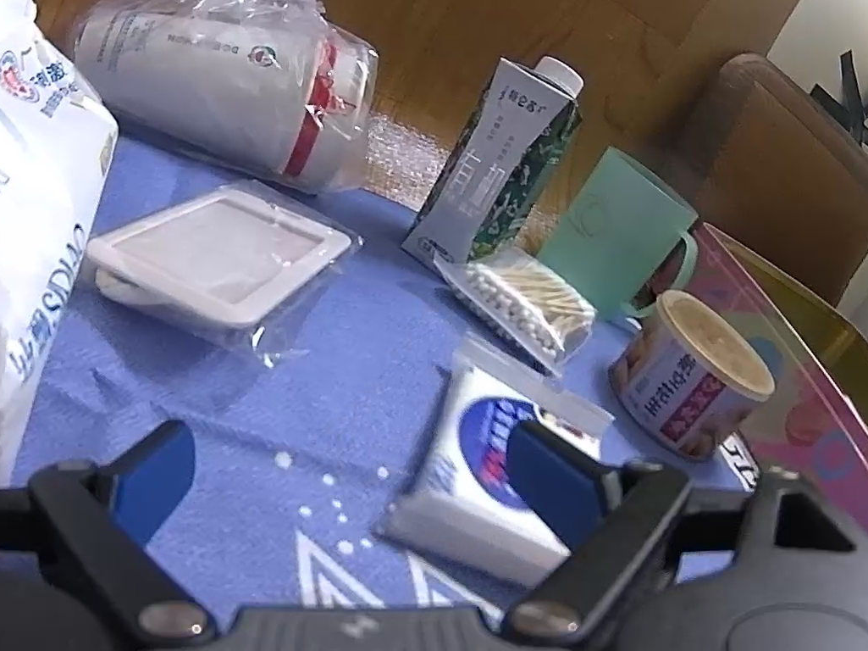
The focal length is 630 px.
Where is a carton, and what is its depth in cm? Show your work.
Position in the image: (492, 164)
Edges: (456, 144), (542, 190)
Apparent size = sqrt((542 - 456)^2 + (190 - 144)^2) = 98 px
True size ≈ 5.2 cm
Distance from the camera = focal length * true size / apparent size = 630 * 5.2 / 98 = 33.4 cm
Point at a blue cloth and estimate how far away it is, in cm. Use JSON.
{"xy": [191, 379], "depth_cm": 19.3}
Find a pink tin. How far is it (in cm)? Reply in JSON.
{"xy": [851, 372], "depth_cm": 52.9}
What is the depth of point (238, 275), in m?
0.22
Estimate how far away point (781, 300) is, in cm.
52.3
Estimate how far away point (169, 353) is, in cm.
19.8
